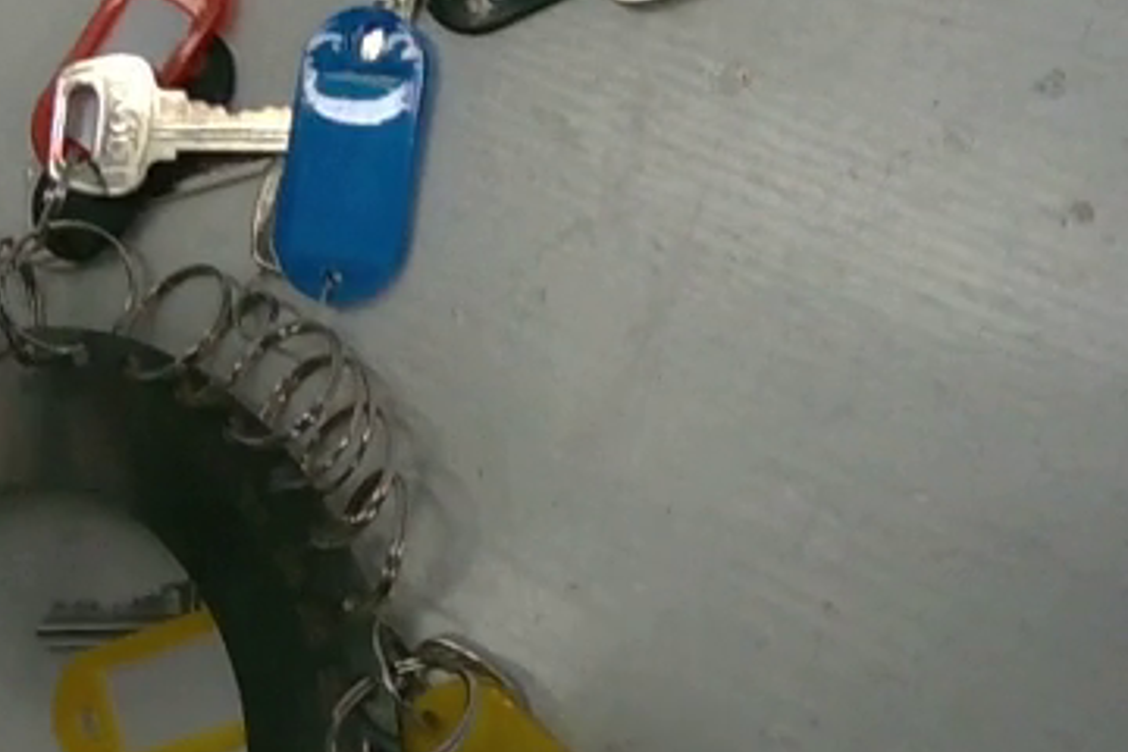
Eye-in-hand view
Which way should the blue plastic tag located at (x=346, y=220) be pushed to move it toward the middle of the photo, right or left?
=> right
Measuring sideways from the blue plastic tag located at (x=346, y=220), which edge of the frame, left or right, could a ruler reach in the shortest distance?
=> left
